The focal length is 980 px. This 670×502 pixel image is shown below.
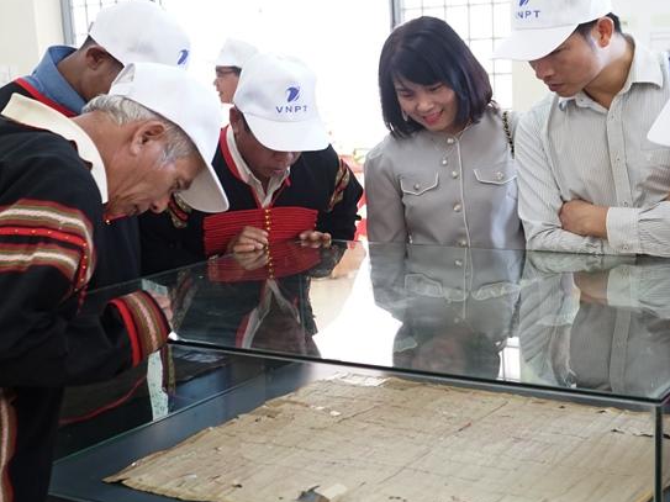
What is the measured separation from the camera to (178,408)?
2.02m

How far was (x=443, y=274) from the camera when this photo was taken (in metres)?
2.05

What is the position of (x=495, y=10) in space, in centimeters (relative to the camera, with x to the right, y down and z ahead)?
(87, -130, 525)

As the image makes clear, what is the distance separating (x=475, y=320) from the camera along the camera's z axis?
5.34ft

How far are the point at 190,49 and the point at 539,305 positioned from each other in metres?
1.17

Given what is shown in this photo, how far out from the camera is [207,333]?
169cm

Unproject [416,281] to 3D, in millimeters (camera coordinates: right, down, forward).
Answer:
(168, 64, 2004)

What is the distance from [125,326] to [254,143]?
3.83ft

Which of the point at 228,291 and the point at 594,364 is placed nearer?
the point at 594,364

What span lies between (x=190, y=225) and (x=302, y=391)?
2.26 feet

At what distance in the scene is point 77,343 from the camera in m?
1.32

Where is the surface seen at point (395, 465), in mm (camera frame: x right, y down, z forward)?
(101, 359, 1623)

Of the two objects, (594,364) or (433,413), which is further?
(433,413)

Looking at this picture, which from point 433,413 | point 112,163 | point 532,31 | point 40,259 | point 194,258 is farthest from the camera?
point 194,258

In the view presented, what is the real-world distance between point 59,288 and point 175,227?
127 centimetres

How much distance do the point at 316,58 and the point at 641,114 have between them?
398cm

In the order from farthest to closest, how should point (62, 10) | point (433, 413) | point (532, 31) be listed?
point (62, 10)
point (532, 31)
point (433, 413)

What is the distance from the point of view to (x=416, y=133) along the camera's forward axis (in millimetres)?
2619

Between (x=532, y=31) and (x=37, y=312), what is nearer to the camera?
(x=37, y=312)

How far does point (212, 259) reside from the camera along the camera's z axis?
2407 mm

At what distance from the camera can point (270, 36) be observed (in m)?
6.21

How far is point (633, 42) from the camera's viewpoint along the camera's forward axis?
229 centimetres

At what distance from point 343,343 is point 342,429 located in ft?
1.09
